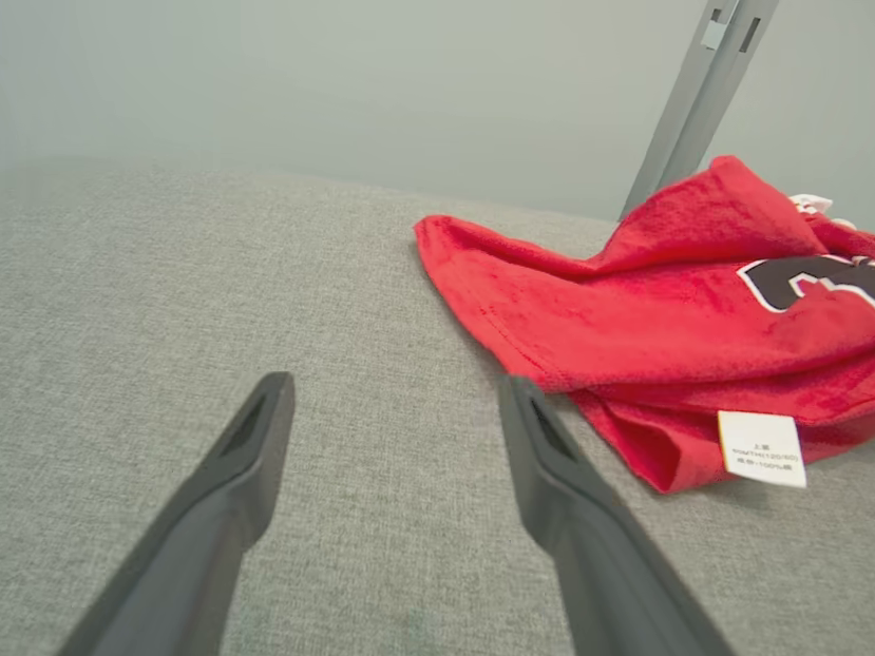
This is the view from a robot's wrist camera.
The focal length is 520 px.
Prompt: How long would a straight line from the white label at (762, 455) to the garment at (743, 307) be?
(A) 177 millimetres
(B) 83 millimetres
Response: B

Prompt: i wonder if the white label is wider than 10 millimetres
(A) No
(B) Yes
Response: B

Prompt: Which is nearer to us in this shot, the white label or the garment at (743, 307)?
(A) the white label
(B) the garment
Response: A

